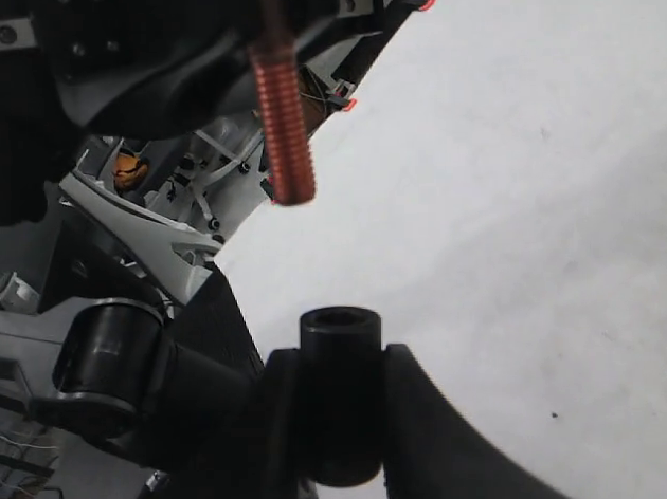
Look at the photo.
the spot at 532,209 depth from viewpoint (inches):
14
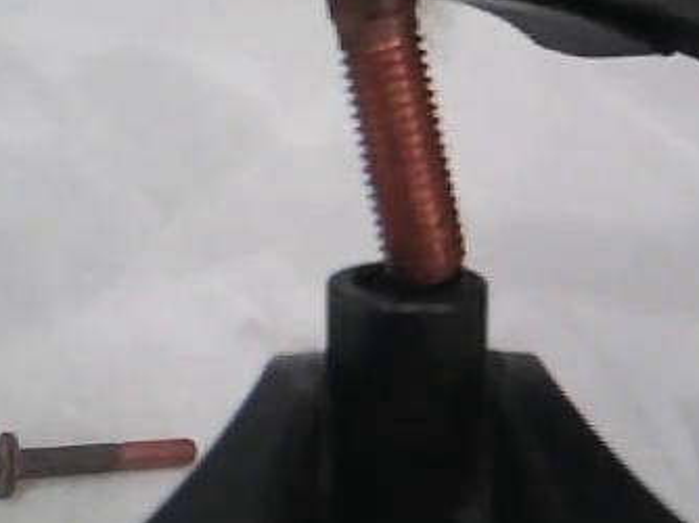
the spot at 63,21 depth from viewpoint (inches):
20
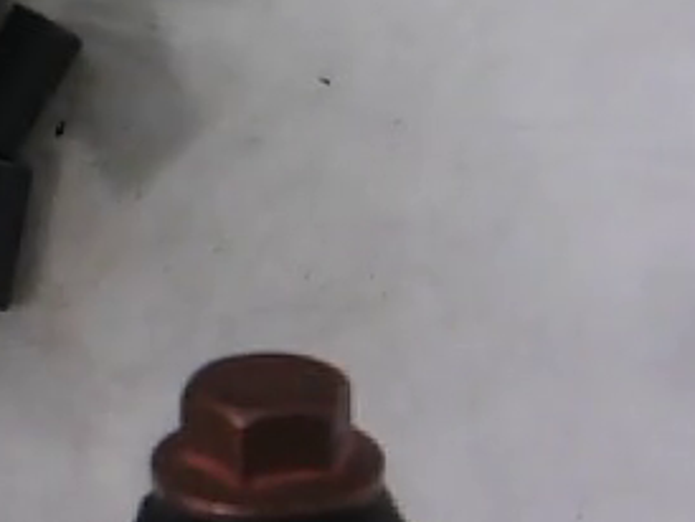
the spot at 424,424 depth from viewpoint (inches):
10
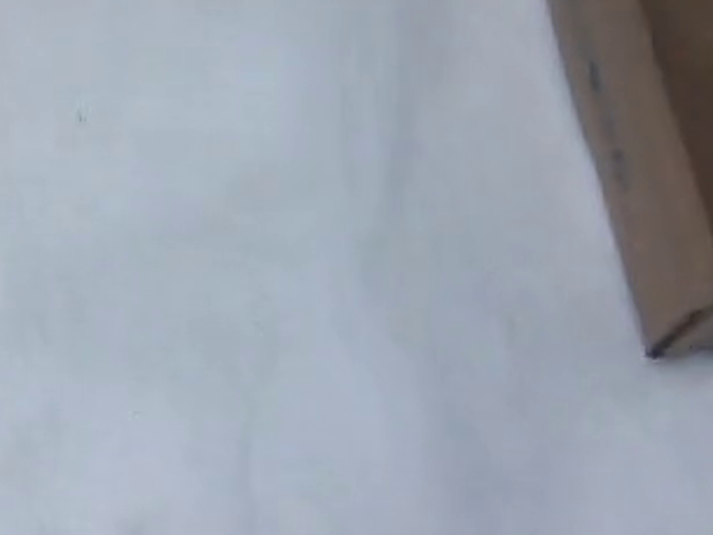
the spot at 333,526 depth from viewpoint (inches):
11
